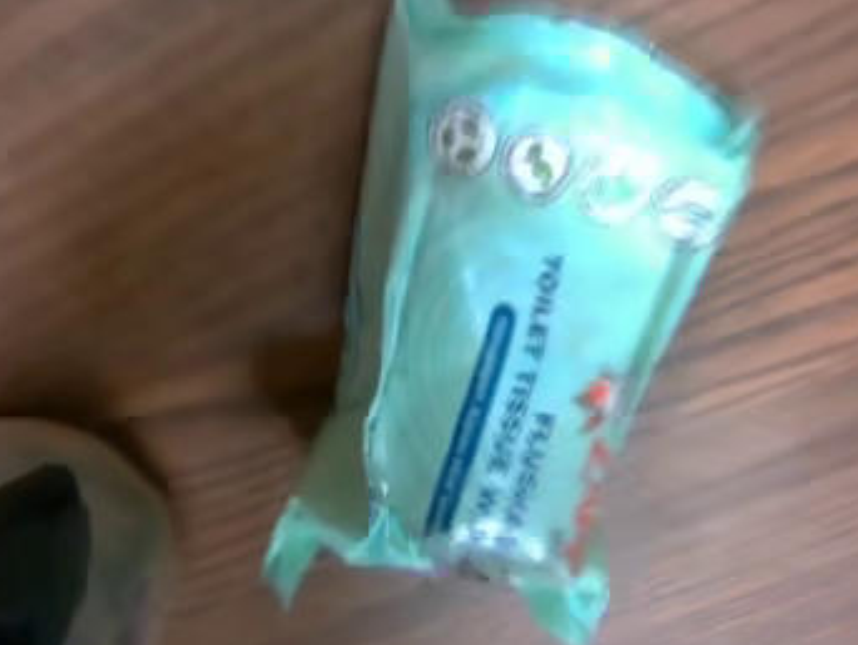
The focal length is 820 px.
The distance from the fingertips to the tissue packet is 5.6 centimetres.
